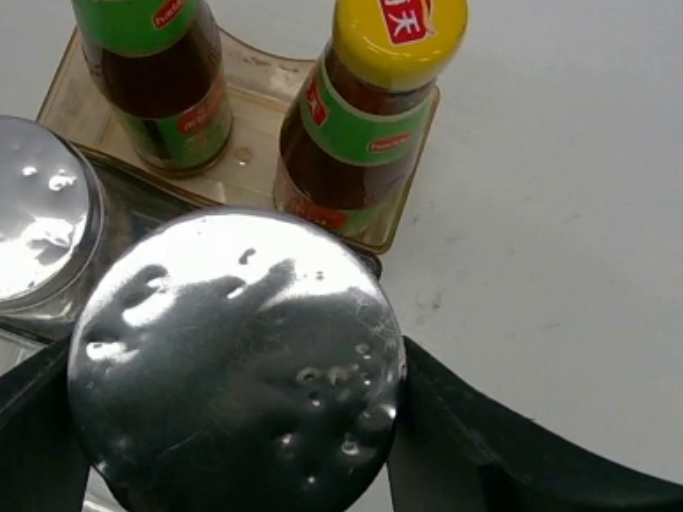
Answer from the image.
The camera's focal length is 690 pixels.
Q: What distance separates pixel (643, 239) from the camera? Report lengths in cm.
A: Roughly 37.5 centimeters from the viewpoint.
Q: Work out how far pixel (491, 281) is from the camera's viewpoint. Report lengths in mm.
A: Maybe 362 millimeters.
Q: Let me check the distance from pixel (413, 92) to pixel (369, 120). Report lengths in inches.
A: Best guess: 0.7 inches.
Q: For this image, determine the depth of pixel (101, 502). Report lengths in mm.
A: Somewhere near 321 millimeters.
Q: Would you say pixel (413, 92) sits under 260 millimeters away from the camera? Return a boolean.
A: True
